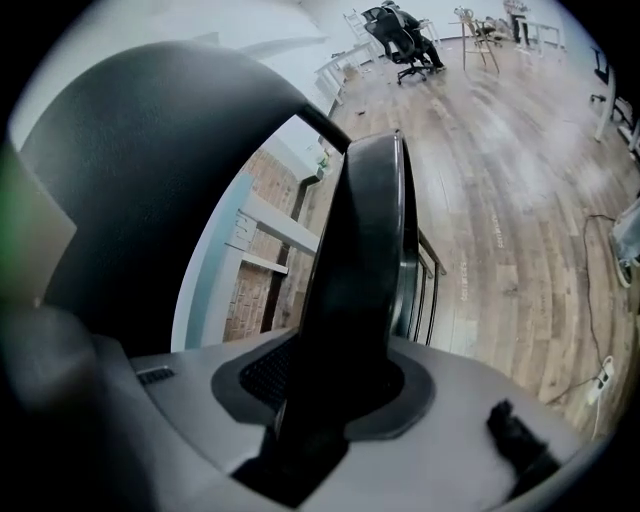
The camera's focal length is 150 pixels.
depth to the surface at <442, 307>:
555 millimetres
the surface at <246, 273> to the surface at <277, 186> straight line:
816 millimetres
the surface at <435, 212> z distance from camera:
700 millimetres
